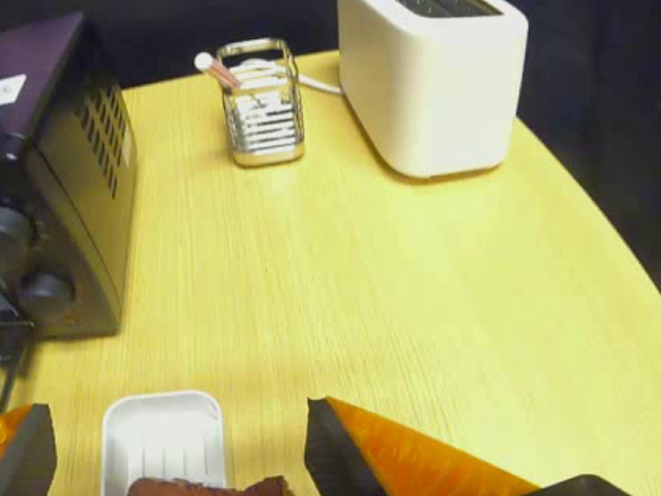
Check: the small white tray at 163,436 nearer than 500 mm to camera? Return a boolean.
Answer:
True
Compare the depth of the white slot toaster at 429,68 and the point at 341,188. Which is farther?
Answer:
The point at 341,188.
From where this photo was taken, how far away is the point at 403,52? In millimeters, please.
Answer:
Around 347 mm.
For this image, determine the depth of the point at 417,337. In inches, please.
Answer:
Around 13 in.
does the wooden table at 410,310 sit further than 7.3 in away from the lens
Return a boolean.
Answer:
True
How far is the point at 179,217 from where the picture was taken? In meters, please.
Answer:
Around 0.44 m.
